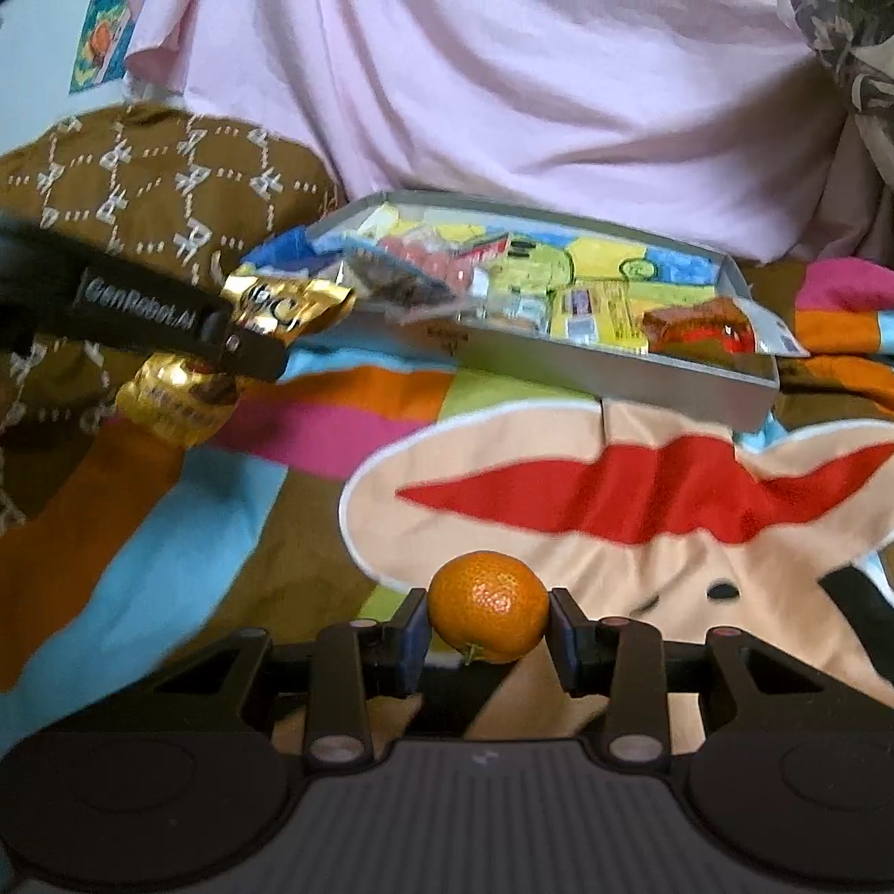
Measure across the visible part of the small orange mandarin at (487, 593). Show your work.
Physical size ≈ 3.0 cm
Edge pixels: (487, 551), (487, 663)
Size in the image = 663 − 551 = 112 px
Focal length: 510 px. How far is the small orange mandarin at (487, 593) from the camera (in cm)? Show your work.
Depth = focal length × physical size / size in the image = 510 × 3.0 / 112 = 13.7 cm
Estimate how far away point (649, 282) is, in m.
0.398
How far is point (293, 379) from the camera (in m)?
0.293
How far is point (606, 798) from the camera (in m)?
0.047
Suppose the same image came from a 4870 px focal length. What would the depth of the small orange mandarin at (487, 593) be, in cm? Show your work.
Depth = focal length × physical size / size in the image = 4870 × 3.0 / 112 = 130.4 cm
